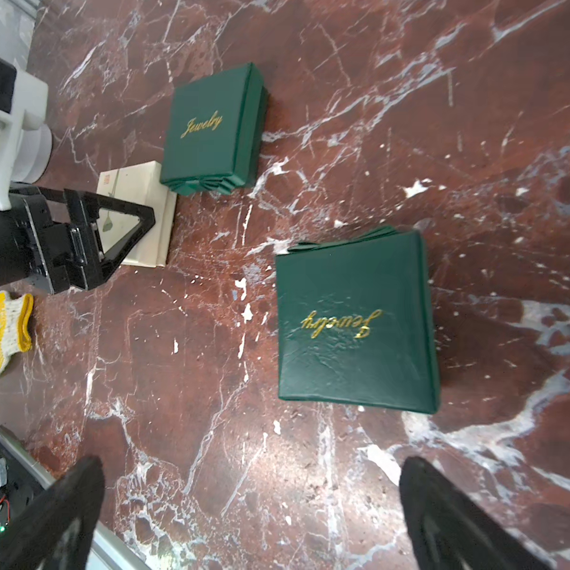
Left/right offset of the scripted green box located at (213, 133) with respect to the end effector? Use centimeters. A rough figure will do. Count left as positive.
3
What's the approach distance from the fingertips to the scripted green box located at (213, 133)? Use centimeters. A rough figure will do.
22
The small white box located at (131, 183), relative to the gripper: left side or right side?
left
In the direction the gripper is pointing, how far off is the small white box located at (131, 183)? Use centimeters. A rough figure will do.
25
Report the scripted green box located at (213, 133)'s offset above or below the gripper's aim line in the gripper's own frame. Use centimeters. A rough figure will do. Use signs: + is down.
-7
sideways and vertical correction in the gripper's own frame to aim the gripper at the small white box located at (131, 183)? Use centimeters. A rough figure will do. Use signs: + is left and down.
11, -3
